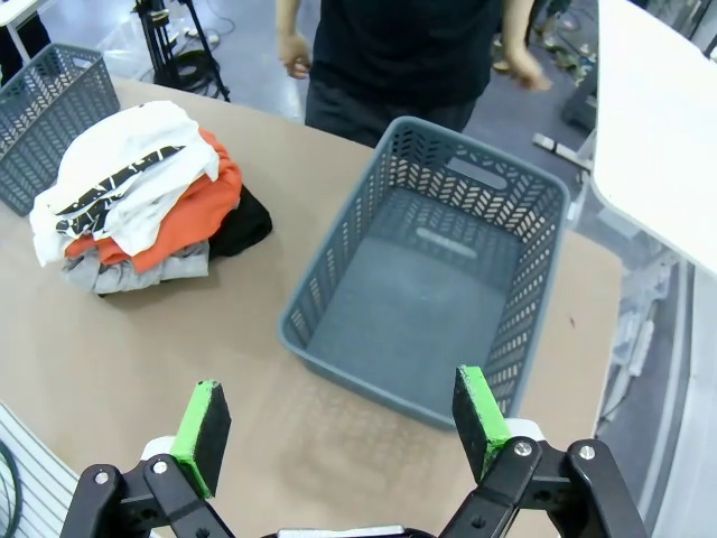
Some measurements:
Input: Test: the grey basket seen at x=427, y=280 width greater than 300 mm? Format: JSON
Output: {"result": false}
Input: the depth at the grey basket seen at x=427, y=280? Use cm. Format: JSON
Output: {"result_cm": 50.2}
